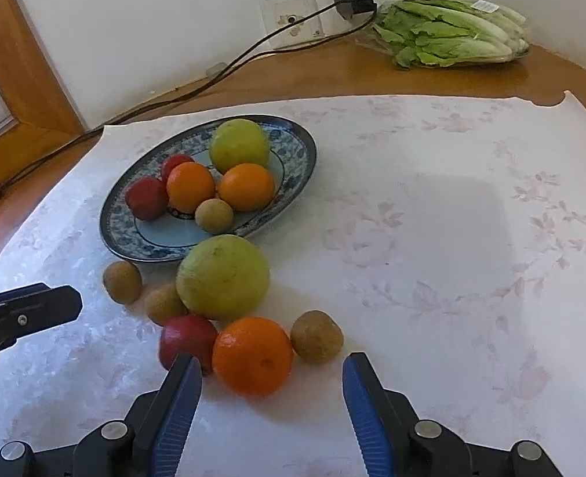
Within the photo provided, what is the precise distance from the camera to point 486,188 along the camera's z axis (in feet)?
0.71

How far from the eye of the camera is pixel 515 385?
0.13m

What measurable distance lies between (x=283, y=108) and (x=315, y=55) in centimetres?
17.8

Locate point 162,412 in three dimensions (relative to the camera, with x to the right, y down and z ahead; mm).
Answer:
(-33, 44, 80)

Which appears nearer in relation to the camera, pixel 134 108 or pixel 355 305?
pixel 355 305

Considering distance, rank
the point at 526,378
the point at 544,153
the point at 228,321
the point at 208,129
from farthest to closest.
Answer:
1. the point at 208,129
2. the point at 544,153
3. the point at 228,321
4. the point at 526,378

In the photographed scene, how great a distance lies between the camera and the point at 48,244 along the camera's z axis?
0.29m

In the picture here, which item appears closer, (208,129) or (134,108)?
(208,129)

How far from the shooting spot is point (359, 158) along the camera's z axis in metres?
0.27

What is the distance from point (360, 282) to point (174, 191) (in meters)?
0.14

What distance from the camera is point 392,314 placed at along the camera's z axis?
17.3cm

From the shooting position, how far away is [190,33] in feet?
1.55

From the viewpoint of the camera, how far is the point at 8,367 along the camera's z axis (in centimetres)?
19.3

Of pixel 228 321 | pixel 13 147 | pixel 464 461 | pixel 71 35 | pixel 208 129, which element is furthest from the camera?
pixel 13 147

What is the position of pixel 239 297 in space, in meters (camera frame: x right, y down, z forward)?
(-0.025, 0.027, 0.166)

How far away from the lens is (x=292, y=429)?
141 mm

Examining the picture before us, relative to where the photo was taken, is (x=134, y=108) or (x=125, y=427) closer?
(x=125, y=427)

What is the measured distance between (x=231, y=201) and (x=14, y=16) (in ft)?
1.58

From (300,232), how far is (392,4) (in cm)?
38.9

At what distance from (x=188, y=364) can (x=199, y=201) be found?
151 millimetres

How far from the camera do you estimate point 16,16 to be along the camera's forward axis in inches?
12.95

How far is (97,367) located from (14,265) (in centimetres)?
19.5

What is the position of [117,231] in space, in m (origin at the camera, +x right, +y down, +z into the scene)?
(-0.131, -0.007, 0.249)
